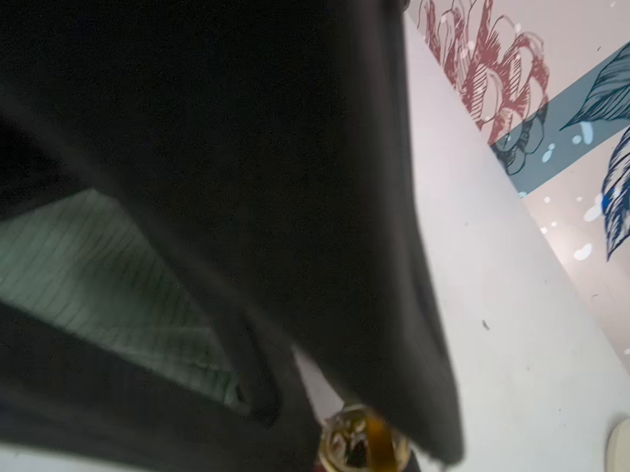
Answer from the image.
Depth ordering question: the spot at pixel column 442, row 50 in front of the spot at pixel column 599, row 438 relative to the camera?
no
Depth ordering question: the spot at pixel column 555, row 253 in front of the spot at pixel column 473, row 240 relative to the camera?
no
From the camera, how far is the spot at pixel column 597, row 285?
47.2 cm
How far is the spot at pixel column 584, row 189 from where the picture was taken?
45.2 cm
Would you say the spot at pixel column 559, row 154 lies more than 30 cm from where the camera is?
yes
